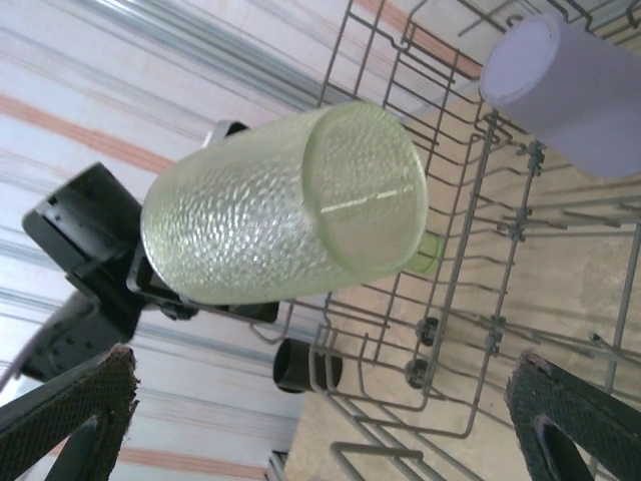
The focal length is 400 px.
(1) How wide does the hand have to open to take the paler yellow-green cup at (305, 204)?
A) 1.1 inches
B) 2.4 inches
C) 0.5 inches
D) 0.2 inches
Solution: B
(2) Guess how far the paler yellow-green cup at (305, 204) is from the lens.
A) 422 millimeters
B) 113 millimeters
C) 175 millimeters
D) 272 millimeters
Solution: B
